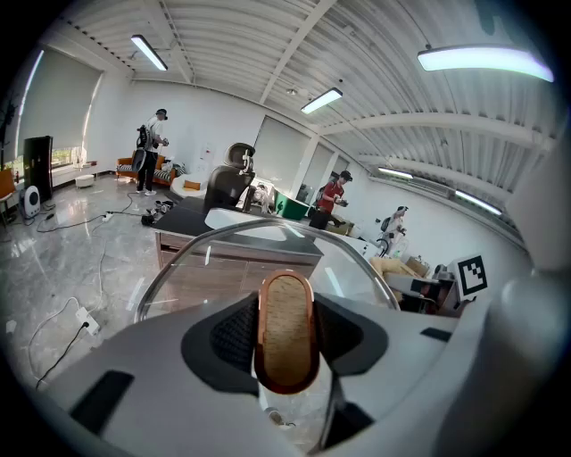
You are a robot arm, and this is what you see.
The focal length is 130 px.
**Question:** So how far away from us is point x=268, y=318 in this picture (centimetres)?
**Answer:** roughly 9.0 centimetres

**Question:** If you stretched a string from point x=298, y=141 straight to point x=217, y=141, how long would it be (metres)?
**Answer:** roughly 2.270 metres

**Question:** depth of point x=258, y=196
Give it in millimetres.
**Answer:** roughly 2711 millimetres

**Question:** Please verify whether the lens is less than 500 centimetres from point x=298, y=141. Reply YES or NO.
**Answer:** YES

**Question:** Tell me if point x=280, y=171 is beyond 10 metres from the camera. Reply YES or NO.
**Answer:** NO

